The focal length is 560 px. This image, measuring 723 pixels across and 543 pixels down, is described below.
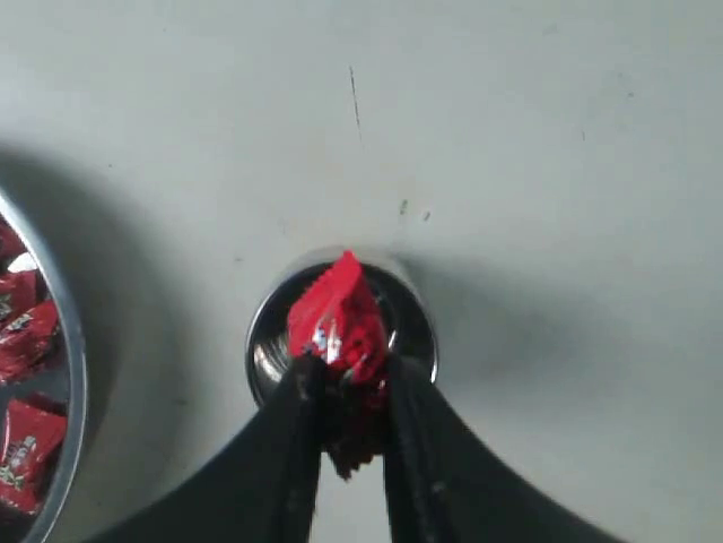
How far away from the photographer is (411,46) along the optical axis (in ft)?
0.844

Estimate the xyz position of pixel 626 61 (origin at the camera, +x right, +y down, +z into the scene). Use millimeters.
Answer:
(121, -85, 256)

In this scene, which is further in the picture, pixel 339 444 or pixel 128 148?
pixel 128 148

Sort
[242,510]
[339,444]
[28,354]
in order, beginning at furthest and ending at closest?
[28,354], [339,444], [242,510]

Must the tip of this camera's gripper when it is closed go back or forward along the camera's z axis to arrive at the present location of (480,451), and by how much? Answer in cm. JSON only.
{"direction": "back", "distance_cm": 3.9}

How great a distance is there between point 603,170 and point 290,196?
0.145 meters

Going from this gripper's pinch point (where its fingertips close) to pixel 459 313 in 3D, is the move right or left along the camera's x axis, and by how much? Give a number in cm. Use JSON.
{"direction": "right", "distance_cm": 4.7}

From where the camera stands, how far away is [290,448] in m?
0.080

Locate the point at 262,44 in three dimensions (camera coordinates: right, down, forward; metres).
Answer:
(-0.045, -0.094, 0.258)

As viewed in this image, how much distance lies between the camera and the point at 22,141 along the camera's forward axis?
262mm

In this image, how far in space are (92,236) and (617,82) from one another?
25.2cm

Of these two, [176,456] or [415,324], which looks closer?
[415,324]

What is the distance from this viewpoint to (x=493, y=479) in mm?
74

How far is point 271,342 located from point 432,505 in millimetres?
122

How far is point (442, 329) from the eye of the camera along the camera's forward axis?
261mm

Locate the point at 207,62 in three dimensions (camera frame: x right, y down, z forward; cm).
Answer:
(-7.1, -8.6, 25.9)

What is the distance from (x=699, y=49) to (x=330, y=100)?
170mm

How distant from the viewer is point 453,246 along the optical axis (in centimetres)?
25.9

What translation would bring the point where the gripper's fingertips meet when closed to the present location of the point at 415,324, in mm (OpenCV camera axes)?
(19, -6, 68)

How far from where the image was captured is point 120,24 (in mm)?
259

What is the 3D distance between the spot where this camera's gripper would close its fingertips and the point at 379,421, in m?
0.012

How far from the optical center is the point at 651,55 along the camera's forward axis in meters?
0.256

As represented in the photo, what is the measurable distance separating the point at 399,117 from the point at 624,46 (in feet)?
0.350

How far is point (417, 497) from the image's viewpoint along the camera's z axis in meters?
0.076

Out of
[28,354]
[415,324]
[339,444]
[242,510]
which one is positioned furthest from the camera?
[28,354]

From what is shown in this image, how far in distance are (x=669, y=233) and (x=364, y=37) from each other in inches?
6.55
